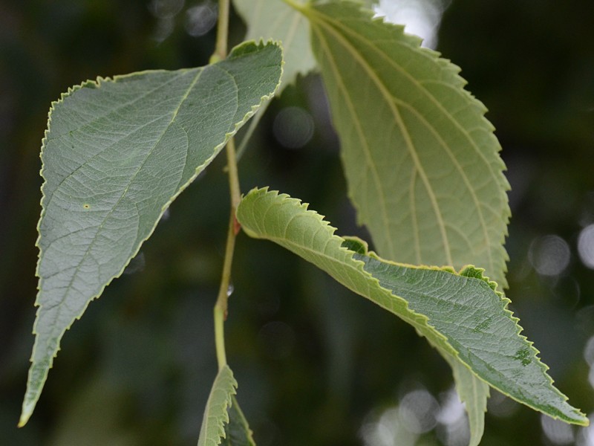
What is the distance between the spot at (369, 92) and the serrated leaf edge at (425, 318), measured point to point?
Just about 0.117 m.
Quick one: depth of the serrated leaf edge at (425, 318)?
About 0.216 m from the camera.
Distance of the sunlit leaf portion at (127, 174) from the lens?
It's roughly 0.226 m from the lens.
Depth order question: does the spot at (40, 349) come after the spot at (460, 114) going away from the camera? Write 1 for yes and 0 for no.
0
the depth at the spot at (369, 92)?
That's 0.319 m.
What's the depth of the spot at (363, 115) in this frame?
That's 0.322 m.
